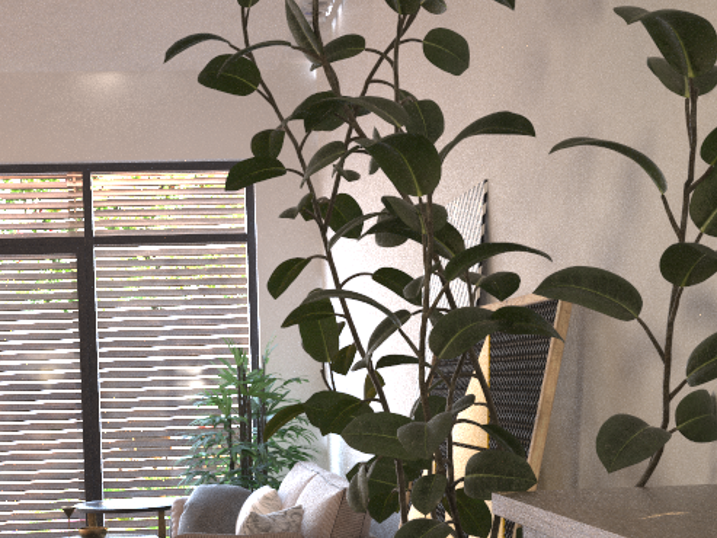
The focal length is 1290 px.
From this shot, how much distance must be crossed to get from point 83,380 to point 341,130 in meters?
2.52

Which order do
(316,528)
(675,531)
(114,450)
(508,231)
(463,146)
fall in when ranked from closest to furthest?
(675,531) → (508,231) → (463,146) → (316,528) → (114,450)

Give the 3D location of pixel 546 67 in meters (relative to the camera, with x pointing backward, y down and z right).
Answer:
(-3.62, -0.54, 0.50)

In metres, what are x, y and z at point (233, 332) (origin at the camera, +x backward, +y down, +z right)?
(-8.94, 0.44, -0.87)

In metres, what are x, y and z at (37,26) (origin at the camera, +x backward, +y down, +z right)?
(-7.38, -1.35, -1.81)

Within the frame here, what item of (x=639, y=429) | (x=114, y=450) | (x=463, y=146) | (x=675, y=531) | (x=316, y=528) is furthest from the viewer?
(x=114, y=450)

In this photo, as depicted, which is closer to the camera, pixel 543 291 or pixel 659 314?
pixel 543 291

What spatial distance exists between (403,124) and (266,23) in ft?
17.1

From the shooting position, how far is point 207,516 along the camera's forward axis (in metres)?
7.05

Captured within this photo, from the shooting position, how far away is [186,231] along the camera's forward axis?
895 centimetres

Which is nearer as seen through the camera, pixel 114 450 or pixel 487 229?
pixel 487 229

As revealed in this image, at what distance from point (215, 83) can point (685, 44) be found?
4.76ft

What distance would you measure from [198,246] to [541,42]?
18.2 feet

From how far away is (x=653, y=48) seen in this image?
2840 millimetres

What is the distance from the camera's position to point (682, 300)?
8.74 feet

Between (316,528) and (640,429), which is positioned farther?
(316,528)

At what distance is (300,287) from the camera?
8.86m

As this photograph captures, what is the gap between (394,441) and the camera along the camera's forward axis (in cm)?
245

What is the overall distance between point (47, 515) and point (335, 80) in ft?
21.5

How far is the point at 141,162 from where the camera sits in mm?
8871

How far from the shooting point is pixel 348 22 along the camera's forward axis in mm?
7404

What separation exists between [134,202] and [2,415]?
172 cm

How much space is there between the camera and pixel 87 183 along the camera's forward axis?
881 cm
